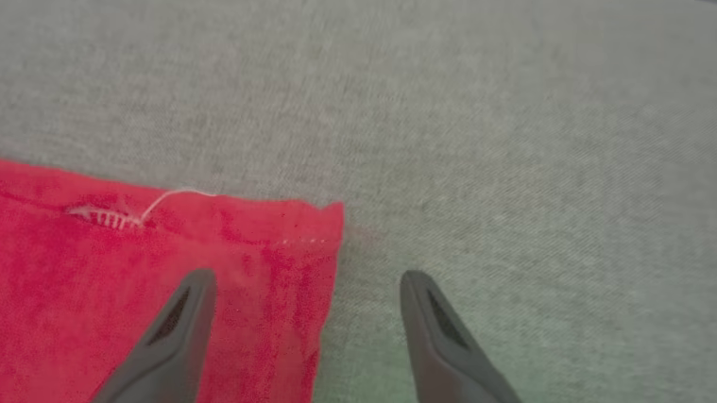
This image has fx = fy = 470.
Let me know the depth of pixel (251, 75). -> 169 millimetres
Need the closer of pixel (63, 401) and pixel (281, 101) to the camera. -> pixel (63, 401)
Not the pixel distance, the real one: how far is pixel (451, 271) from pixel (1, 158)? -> 148 millimetres
